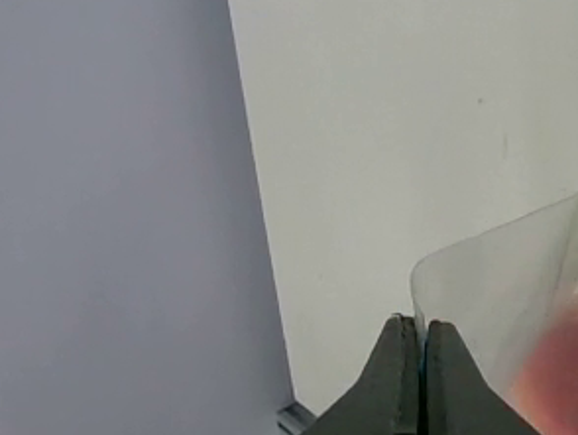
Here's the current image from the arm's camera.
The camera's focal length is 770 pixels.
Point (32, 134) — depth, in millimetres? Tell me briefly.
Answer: Seen from the camera, point (32, 134) lies at a depth of 683mm.
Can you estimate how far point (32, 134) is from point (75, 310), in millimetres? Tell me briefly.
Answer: A straight line from point (75, 310) to point (32, 134) would be 161mm long.
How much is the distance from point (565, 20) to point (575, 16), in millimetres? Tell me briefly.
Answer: The straight-line distance between point (565, 20) and point (575, 16) is 7mm.
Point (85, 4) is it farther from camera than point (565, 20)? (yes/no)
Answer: yes
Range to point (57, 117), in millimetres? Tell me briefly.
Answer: Point (57, 117) sits 691mm from the camera.
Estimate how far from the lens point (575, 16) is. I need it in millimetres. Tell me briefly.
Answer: The distance from the camera to point (575, 16) is 360mm.
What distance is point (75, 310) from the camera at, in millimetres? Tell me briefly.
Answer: Measured from the camera, point (75, 310) is 735mm away.
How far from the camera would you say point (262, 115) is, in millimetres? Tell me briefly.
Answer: The camera sees point (262, 115) at a depth of 690mm.
